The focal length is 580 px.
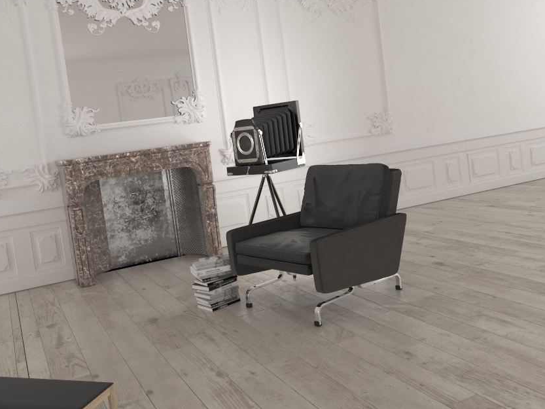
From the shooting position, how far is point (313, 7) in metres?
6.94

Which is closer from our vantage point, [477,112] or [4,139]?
[4,139]

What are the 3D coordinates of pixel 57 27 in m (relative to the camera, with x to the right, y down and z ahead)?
(-2.18, -1.78, 5.68)

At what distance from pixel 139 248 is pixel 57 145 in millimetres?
1419

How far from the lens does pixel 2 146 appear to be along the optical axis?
5580 mm

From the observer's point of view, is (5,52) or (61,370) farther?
(5,52)

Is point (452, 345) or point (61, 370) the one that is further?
point (61, 370)

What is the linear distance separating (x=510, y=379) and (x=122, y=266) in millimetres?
4415

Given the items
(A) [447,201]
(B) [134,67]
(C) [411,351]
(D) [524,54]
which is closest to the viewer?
(C) [411,351]

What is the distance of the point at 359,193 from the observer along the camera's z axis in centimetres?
431

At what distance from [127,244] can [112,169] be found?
1046 millimetres

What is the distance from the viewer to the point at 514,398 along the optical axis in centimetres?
270

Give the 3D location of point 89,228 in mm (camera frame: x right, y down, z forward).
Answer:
(-1893, 250, 5968)

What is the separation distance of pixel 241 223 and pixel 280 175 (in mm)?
741

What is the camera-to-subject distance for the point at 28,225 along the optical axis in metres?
5.73

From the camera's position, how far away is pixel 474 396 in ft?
9.05

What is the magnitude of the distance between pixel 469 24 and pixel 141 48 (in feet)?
15.5

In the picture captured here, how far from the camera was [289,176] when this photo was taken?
6977 millimetres

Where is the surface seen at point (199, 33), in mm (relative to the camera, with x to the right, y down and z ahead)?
(-816, -1919, 6370)

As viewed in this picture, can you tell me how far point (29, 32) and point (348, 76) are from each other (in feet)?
12.4

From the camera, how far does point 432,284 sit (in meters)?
4.44

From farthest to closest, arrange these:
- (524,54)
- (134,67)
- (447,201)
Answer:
(524,54)
(447,201)
(134,67)

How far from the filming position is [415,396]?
2811mm
